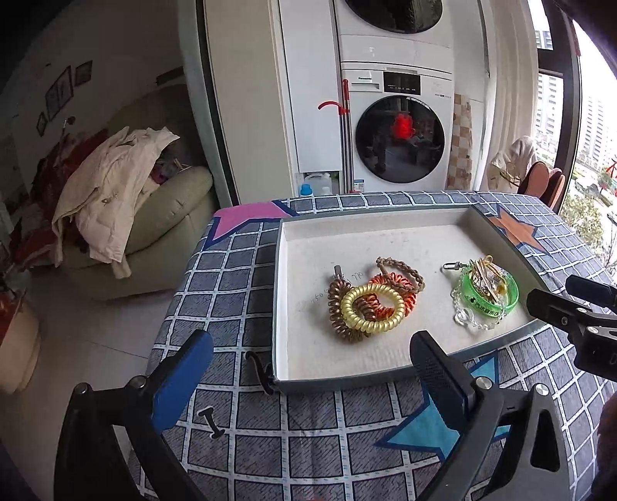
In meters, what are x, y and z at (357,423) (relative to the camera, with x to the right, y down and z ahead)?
(0.034, 0.119, 0.146)

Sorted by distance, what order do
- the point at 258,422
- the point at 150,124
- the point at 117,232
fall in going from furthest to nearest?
the point at 150,124, the point at 117,232, the point at 258,422

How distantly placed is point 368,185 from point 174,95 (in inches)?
49.58

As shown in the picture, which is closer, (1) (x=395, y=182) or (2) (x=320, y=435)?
(2) (x=320, y=435)

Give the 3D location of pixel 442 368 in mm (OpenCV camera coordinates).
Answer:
(49, 39, 73)

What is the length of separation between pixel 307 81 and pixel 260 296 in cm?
114.0

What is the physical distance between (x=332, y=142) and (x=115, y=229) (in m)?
1.088

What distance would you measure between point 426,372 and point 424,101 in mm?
1303

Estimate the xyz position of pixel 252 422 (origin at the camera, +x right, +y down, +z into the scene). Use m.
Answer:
(-0.046, 0.124, 0.153)

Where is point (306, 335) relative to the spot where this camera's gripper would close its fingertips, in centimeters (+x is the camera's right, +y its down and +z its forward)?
(-0.4, 3.1, 8.0)

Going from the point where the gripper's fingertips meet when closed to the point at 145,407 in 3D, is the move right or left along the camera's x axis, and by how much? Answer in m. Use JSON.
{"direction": "left", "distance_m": 0.051}

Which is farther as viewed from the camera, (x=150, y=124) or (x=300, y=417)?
(x=150, y=124)

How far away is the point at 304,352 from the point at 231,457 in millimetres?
113

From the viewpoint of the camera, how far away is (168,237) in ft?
2.485

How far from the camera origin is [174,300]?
260 mm

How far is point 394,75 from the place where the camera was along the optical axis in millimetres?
832

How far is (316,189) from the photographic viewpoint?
124.1 cm

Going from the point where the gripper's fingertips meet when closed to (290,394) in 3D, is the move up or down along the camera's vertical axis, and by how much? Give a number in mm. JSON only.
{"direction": "down", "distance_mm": 70}

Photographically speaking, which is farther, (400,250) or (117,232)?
(117,232)

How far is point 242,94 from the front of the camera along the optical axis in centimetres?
72.0

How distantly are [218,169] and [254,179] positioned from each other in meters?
0.175

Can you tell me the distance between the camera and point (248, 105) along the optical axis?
75.1cm

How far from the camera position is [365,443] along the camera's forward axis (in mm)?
133

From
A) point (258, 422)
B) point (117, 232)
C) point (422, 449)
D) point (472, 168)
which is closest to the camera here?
point (422, 449)

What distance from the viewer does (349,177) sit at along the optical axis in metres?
1.078

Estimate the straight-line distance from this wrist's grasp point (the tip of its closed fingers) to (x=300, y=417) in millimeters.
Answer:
87

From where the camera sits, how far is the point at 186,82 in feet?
2.194
